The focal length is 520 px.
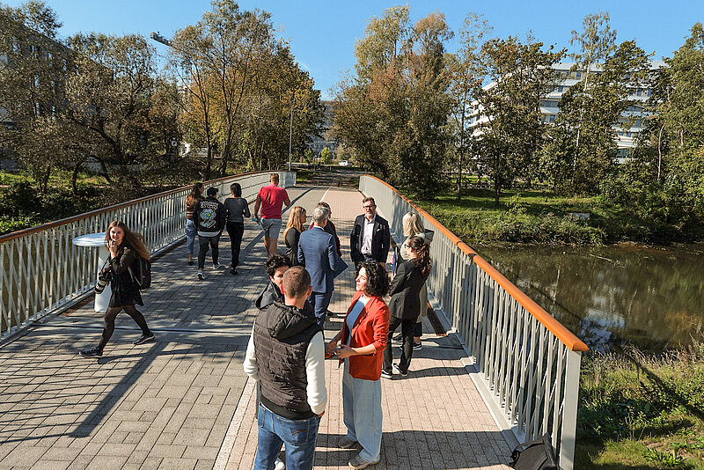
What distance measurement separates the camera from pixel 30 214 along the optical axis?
25781 mm

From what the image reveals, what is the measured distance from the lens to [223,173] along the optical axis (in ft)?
108

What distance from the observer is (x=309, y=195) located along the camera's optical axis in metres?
28.7

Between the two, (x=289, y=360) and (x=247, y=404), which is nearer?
(x=289, y=360)

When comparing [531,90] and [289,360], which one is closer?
[289,360]

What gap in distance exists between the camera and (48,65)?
26.6 meters

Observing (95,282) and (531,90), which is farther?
(531,90)

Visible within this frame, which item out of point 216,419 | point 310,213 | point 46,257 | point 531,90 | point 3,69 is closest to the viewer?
point 216,419

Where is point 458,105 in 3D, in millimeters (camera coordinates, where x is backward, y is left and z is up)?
(-33688, -6851, 8386)

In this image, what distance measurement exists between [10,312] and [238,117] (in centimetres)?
3350

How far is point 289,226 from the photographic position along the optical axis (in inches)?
260

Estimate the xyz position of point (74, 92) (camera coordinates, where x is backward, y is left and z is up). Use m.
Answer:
(-23.92, 12.74, 6.52)

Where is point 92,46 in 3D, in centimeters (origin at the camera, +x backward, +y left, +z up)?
(-2567, 1276, 929)

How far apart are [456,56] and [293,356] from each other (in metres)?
37.0

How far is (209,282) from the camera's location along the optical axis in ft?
30.0

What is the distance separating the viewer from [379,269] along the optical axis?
12.8ft

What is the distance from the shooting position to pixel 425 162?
32000 mm

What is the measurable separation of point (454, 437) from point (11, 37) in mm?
30727

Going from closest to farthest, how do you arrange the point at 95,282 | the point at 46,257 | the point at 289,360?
the point at 289,360 < the point at 46,257 < the point at 95,282

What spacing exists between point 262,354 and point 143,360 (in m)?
3.25

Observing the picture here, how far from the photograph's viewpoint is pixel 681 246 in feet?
96.0

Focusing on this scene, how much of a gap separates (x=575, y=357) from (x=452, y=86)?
33.7 m

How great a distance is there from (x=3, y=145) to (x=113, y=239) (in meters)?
25.7
